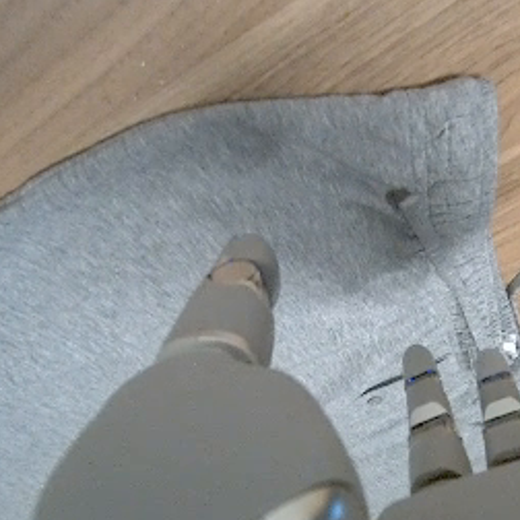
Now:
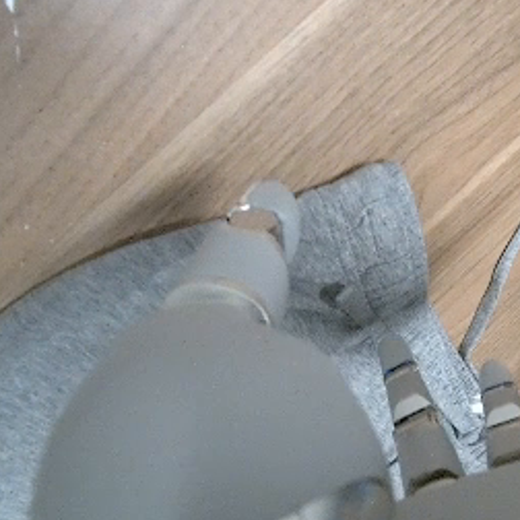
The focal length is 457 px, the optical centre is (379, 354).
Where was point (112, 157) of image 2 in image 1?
[226, 14]
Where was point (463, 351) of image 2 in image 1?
[510, 290]
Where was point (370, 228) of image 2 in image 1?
[448, 142]
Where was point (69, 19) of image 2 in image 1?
out of view
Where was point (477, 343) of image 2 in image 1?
out of view
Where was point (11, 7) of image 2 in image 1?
out of view
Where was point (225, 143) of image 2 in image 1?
[331, 23]
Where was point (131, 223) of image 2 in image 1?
[231, 83]
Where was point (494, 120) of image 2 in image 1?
out of view
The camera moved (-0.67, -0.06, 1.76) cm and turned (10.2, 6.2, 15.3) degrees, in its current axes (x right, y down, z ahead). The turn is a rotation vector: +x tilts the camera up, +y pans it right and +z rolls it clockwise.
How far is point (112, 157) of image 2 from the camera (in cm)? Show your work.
Same point in image 1: (226, 14)
Lens distortion: small, but non-square pixels can throw off triangulation
Depth by eye ≈ 15.8 cm
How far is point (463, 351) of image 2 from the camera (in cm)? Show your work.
Same point in image 1: (510, 290)
Lens distortion: small, but non-square pixels can throw off triangulation
Depth by eye ≈ 31.6 cm
